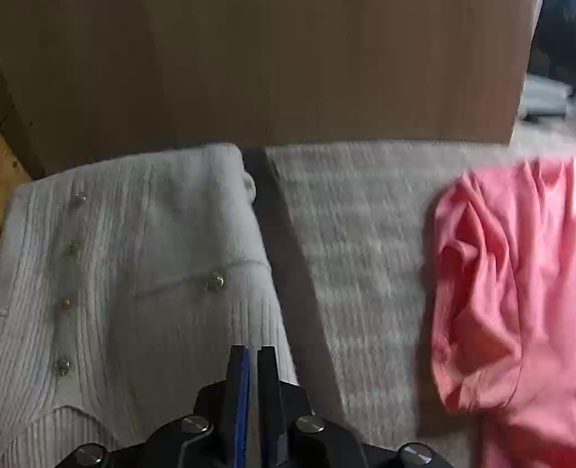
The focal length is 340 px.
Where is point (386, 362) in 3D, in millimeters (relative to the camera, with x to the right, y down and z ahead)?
(72, 91, 227)

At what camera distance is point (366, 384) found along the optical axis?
0.717 ft

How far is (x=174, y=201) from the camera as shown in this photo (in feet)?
0.55

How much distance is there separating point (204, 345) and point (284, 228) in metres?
0.17

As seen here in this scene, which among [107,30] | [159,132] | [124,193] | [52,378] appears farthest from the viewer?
[159,132]

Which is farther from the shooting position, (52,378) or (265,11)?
(265,11)

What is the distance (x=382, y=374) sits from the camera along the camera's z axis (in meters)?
0.22

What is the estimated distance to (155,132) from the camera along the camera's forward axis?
12.47 inches

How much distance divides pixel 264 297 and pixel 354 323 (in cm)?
12.5

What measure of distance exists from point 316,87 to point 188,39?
4.88 inches

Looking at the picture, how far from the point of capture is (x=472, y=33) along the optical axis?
0.24m

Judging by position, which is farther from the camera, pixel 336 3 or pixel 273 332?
pixel 336 3

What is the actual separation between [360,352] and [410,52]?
10.11 inches

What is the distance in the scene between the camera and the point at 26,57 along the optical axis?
0.22 m

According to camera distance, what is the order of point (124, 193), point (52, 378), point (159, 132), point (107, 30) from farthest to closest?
point (159, 132) → point (107, 30) → point (124, 193) → point (52, 378)

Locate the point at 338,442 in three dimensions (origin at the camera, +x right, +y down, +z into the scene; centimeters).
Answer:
(1.1, 4.2, 6.0)

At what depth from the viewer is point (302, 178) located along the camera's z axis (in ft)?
1.07

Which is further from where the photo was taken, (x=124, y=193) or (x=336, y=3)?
(x=336, y=3)

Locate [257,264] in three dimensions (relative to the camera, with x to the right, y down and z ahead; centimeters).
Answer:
(-1.3, 1.4, 15.1)

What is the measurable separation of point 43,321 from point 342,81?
293 mm

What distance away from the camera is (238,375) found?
8.7 cm

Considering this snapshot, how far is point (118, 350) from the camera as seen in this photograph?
0.426ft

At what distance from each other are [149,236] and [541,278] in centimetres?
32.6
